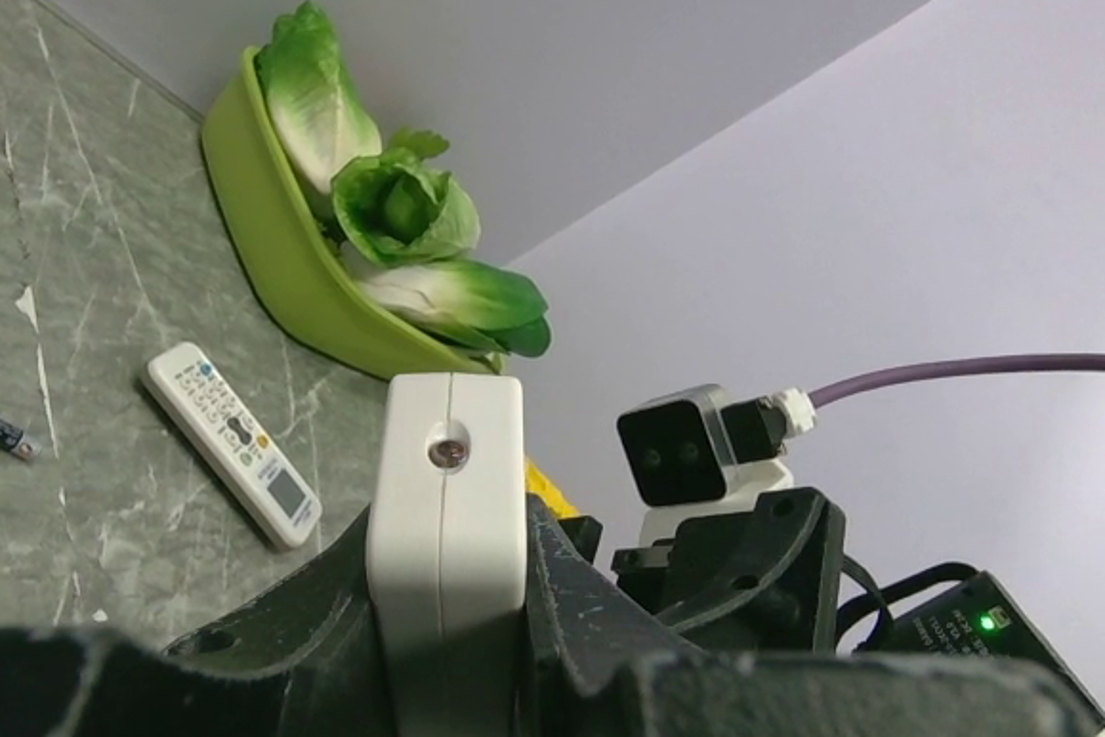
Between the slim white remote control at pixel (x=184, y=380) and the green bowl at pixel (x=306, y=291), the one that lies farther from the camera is the green bowl.
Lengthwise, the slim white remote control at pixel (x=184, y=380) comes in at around 12.9 centimetres.
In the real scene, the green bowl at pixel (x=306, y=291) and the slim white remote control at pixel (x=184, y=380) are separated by 16.4 centimetres, point to point.
